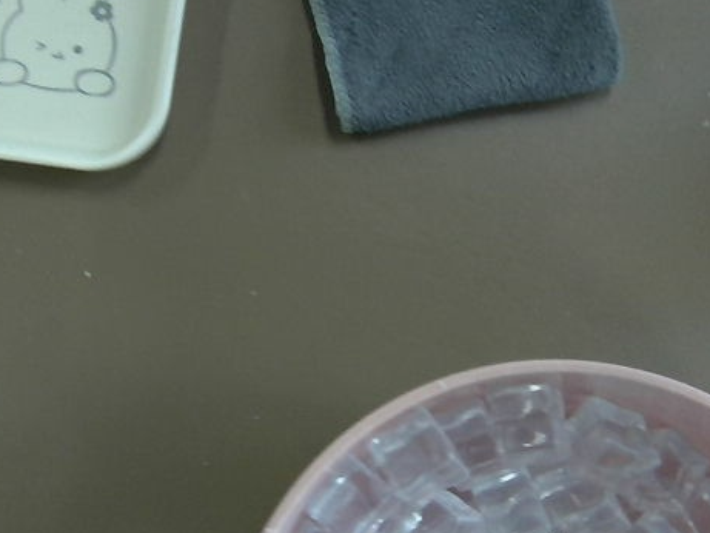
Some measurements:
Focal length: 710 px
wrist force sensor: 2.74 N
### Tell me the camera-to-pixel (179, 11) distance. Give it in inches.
12.4 inches

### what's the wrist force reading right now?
2.74 N

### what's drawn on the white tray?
It has a line drawing of a cute winking animal character with a small flower.

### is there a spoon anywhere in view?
No, there's no spoon in view.

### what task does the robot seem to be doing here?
Possibly picking up or moving clear cubes

